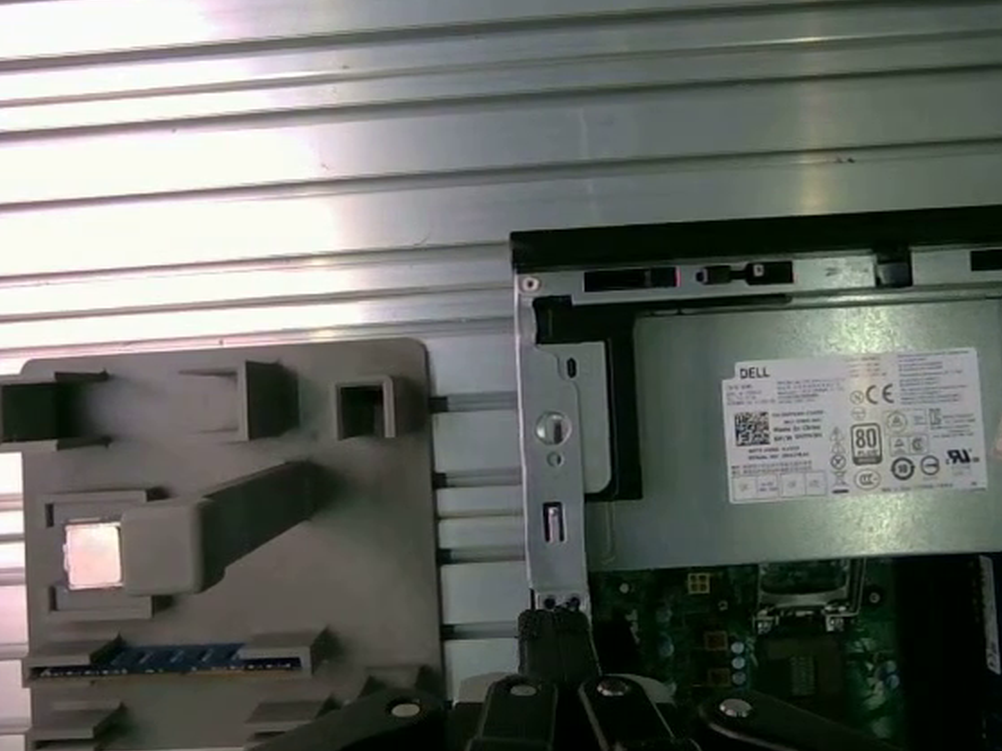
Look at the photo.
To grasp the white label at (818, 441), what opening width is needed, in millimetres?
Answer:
41 millimetres
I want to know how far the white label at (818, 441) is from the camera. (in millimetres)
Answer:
212 millimetres
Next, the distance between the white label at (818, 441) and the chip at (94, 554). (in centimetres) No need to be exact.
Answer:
35 centimetres
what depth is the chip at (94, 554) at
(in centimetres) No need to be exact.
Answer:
36 centimetres
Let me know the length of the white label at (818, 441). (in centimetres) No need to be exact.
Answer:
8 centimetres
